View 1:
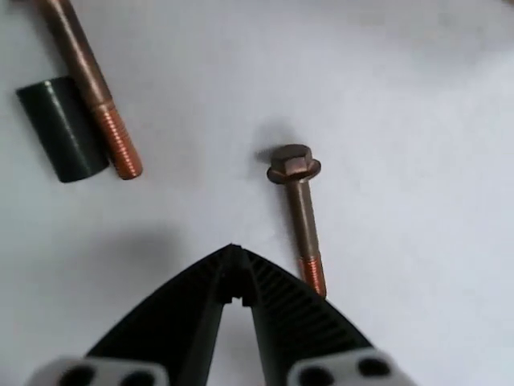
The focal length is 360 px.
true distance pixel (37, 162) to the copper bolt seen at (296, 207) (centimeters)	10.7
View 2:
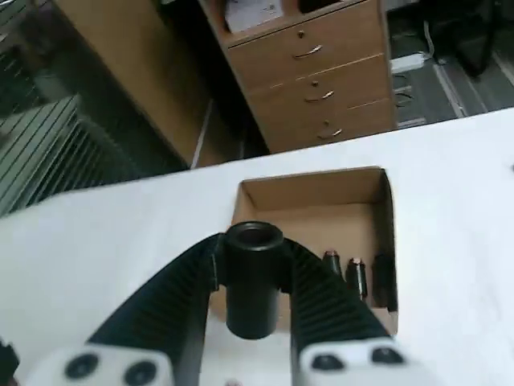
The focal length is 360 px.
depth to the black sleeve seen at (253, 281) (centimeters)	13.0
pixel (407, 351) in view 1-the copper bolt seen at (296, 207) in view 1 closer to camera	copper bolt seen at (296, 207) in view 1
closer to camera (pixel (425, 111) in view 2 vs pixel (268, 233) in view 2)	pixel (268, 233) in view 2
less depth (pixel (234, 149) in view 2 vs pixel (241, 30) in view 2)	pixel (241, 30) in view 2
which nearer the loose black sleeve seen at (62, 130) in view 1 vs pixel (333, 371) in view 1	pixel (333, 371) in view 1
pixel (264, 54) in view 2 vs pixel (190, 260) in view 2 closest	pixel (190, 260) in view 2
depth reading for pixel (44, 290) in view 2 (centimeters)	57.6
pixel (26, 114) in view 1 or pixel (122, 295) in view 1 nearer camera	pixel (26, 114) in view 1
